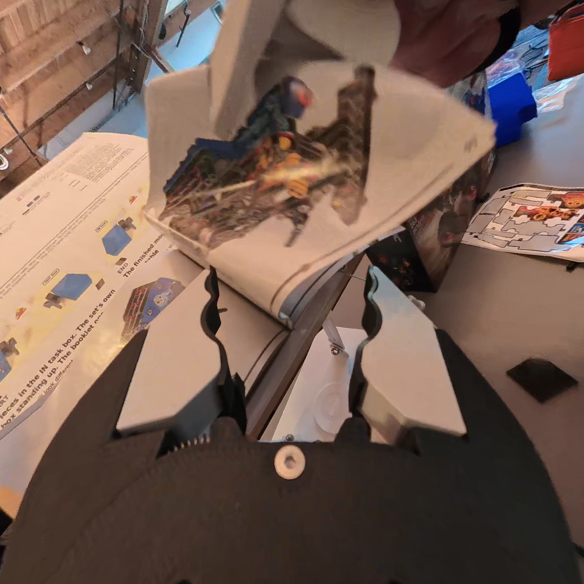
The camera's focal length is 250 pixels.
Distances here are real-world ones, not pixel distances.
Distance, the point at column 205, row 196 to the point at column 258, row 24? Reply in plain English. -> My estimate is 7.5 cm.
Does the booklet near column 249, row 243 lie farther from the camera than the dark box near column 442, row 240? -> No.
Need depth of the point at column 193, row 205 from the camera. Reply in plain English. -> It's 14.2 cm away.
